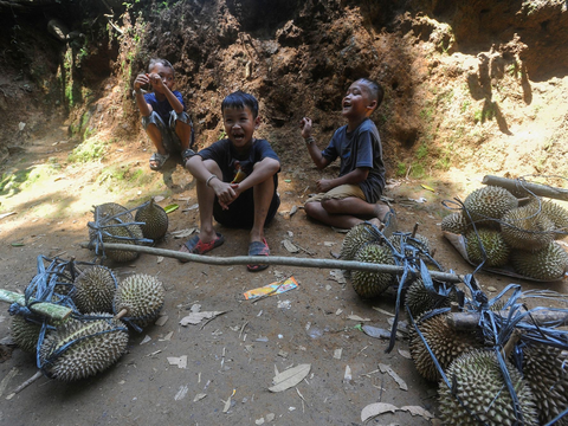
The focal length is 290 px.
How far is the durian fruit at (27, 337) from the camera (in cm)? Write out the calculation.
Edge pixels: (27, 318), (20, 349)
Real span ≈ 16.9 cm
Apparent span = √((27 - 20)² + (349 - 318)²) = 32 px
Distance from the camera = focal length · real span / apparent span = 290 · 16.9 / 32 = 153.2 cm
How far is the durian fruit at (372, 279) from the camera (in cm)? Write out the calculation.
Edge pixels: (371, 243), (371, 298)
Real span ≈ 36.6 cm
Apparent span = 298 - 243 = 55 px
Distance from the camera = focal length · real span / apparent span = 290 · 36.6 / 55 = 193.0 cm
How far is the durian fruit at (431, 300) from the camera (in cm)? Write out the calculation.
Edge pixels: (408, 307), (453, 291)
Real span ≈ 27.4 cm
Apparent span = √((453 - 408)² + (307 - 291)²) = 48 px
Distance from the camera = focal length · real span / apparent span = 290 · 27.4 / 48 = 165.5 cm
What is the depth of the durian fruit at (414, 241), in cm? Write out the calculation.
Edge pixels: (390, 241), (429, 243)
Real span ≈ 26.1 cm
Apparent span = √((429 - 390)² + (243 - 241)²) = 39 px
Distance from the camera = focal length · real span / apparent span = 290 · 26.1 / 39 = 194.1 cm
